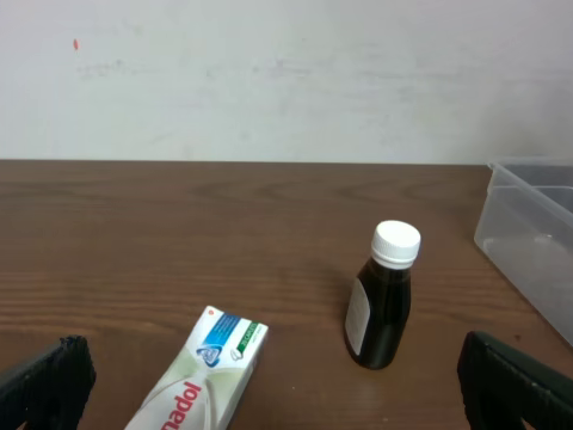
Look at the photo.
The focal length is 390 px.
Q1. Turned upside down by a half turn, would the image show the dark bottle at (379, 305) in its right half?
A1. no

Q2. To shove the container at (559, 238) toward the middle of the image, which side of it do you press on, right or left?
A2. right

